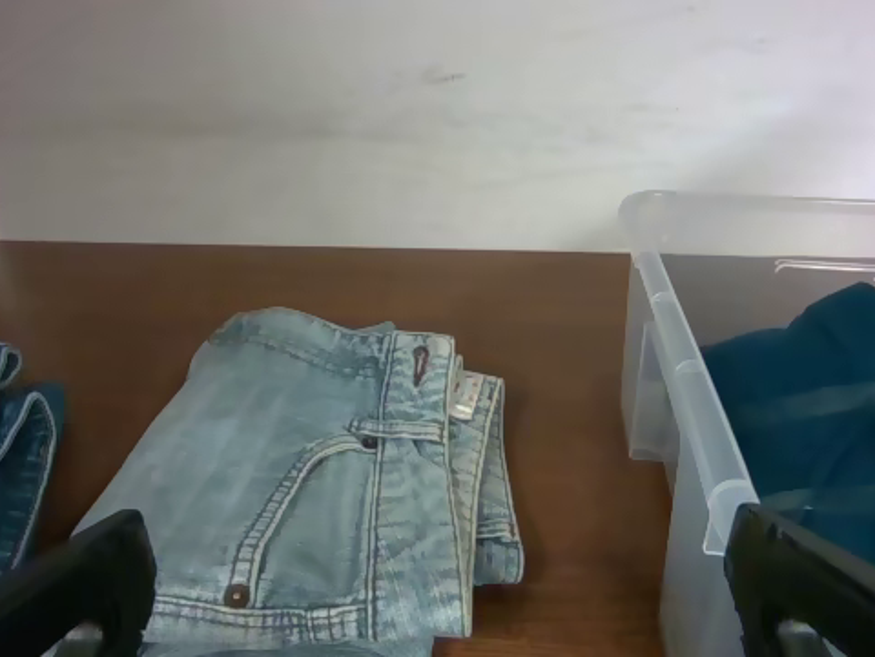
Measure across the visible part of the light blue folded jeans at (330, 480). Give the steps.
Real size: about 19.6 cm
Edges: (117, 473), (507, 486)
Size in the image = sqrt((507 - 117)^2 + (486 - 473)^2) = 390 px
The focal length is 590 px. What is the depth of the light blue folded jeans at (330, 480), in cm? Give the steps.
Distance from the camera = focal length * real size / size in the image = 590 * 19.6 / 390 = 29.7 cm
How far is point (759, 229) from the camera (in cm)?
35.2
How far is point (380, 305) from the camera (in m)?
0.526
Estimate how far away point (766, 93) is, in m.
0.538
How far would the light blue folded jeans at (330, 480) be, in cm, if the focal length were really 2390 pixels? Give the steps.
Distance from the camera = focal length * real size / size in the image = 2390 * 19.6 / 390 = 120.1 cm
